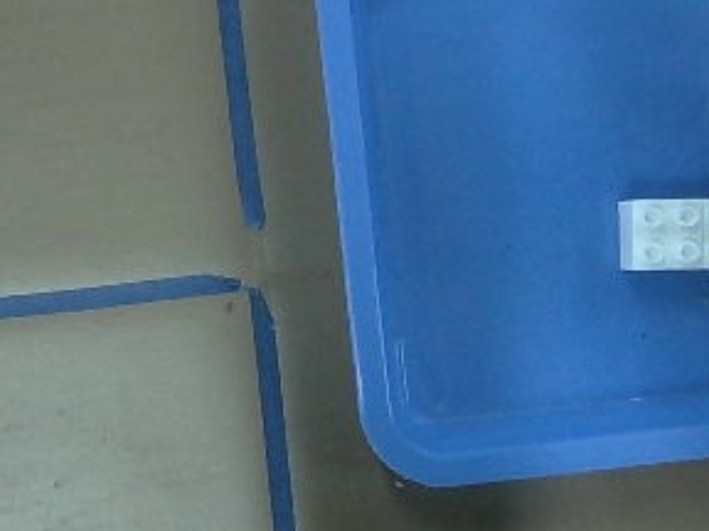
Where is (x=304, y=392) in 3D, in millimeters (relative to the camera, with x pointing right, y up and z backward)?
(-23, -58, -527)

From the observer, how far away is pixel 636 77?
538 mm

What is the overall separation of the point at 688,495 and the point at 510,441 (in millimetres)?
96

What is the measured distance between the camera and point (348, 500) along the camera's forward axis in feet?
1.738

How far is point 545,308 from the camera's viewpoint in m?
0.536

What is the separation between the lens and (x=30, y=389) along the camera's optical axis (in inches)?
20.36

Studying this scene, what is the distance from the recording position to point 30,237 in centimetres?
51.6

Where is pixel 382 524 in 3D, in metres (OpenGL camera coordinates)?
(0.013, -0.120, -0.531)

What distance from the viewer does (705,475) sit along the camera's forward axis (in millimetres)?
544

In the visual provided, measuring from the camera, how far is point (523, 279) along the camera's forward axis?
534 mm

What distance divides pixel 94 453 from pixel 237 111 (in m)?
0.170

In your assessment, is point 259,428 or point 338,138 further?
point 259,428

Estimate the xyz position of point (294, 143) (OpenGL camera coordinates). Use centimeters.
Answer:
(-2.8, 5.7, -52.6)

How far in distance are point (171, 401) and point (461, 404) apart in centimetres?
13.4

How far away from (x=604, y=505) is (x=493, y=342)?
0.301 ft

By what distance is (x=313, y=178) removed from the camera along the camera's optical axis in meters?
0.527

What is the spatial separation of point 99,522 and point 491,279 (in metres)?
0.212

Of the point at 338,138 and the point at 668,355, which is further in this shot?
the point at 668,355

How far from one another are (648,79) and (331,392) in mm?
208

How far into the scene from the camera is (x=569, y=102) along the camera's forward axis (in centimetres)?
53.5

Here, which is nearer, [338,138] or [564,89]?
[338,138]
